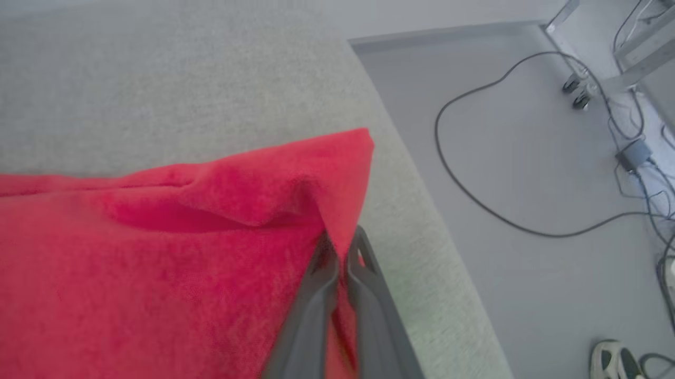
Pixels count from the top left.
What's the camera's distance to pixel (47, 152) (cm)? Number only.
16.2
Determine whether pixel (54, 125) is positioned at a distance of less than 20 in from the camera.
yes
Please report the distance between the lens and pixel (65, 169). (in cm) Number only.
15.8
